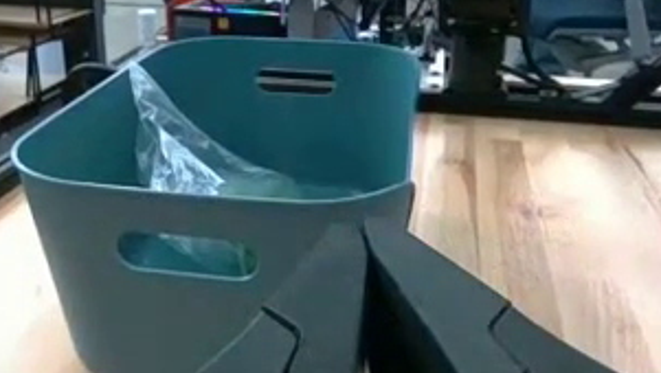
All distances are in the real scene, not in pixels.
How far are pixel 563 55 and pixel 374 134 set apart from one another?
2258 mm

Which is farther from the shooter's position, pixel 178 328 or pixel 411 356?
pixel 178 328

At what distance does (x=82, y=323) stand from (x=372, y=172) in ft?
0.857

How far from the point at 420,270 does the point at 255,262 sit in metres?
0.210

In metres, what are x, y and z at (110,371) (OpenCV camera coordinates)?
(-0.104, 0.087, 0.340)

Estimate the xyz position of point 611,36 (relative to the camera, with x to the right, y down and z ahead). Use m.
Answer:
(0.993, -0.534, 2.520)

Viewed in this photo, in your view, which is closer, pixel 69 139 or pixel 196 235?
pixel 196 235

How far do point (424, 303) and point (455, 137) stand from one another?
0.628 meters

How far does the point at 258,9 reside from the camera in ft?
8.239

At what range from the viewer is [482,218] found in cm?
53.9

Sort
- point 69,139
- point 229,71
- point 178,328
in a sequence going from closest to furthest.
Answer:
point 178,328 < point 69,139 < point 229,71

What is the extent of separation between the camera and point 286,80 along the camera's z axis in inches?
20.21

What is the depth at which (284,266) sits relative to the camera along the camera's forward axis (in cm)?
28.6

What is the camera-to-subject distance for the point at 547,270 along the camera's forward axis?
471 millimetres

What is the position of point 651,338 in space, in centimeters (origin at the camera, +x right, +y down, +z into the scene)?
(17.7, 8.4, 40.8)

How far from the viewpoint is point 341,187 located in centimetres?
54.4

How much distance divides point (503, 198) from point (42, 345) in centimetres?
35.2

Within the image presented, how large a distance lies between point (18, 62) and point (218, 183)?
5.409 feet

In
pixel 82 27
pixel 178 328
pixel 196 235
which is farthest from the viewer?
pixel 82 27

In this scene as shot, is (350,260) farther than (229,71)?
No

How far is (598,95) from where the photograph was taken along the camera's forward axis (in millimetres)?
747

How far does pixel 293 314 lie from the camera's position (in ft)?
0.242

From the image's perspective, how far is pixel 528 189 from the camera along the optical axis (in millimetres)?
587
